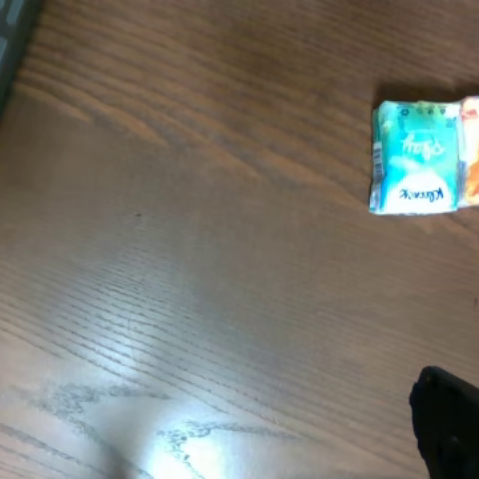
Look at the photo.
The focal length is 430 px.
If the end effector should aim straight at the teal wipes packet near 415,127, what in-plane move is needed? No need to be exact. 142 millimetres right / 15 millimetres up
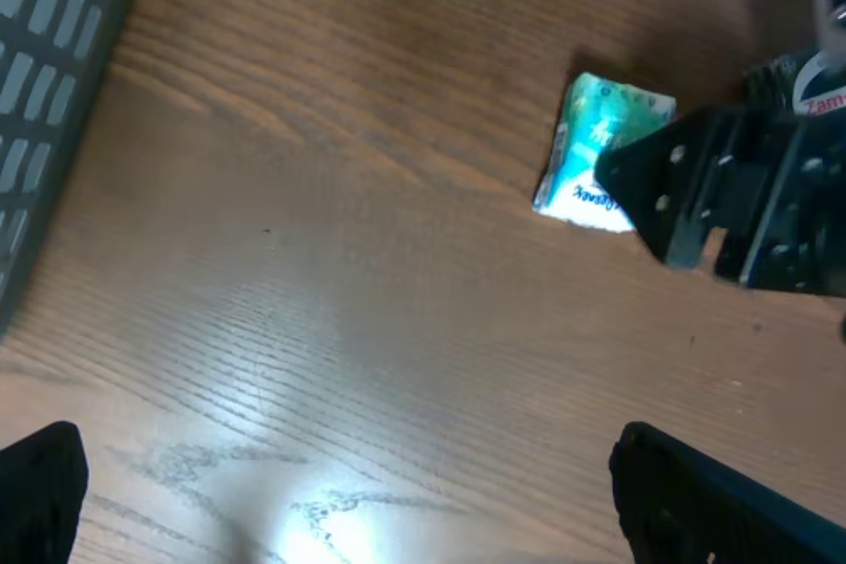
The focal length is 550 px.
If the end effector should aim straight at the green packet near 613,113, what in-plane move is needed? No need to be exact. 140 millimetres right / 18 millimetres up
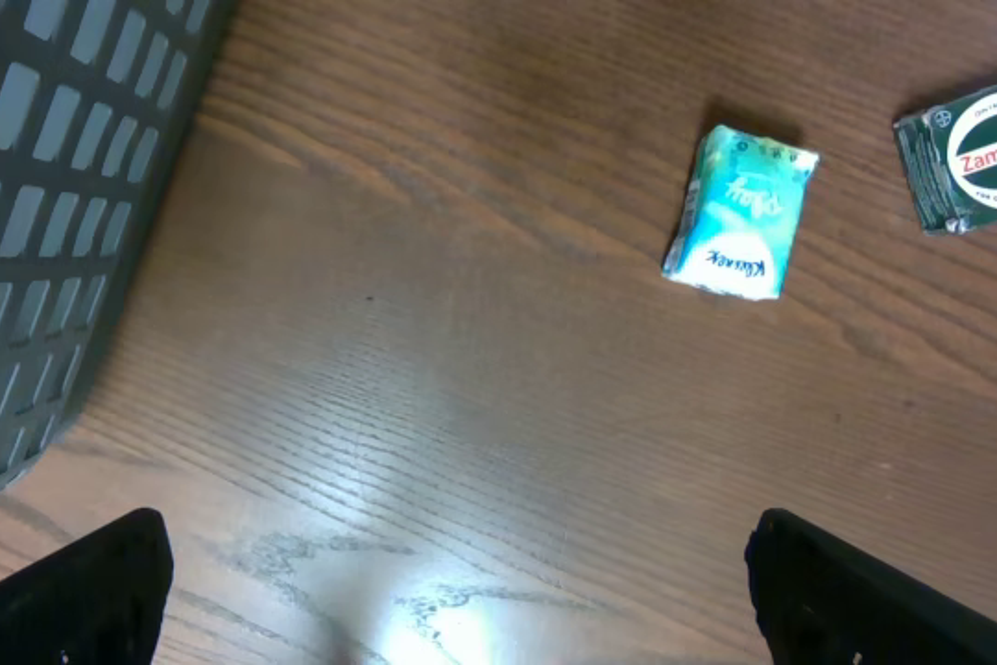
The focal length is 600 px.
If the end effector should aim straight at the green packet near 968,141, what in-plane move is needed? No need to be exact. 247 millimetres right / 30 millimetres up
